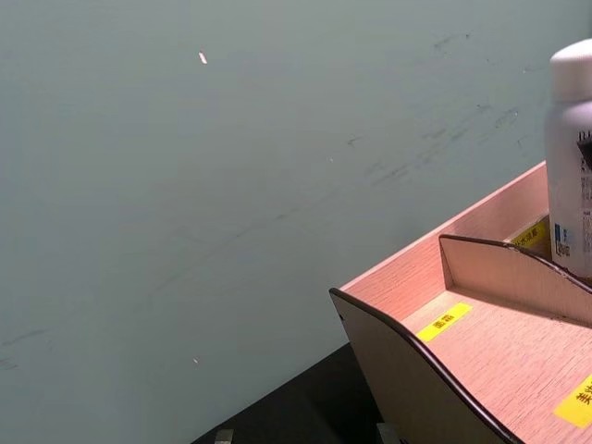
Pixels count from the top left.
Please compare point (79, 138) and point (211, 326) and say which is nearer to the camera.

point (79, 138)

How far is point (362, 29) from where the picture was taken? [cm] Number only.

39.1

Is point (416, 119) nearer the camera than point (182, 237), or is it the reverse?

point (182, 237)

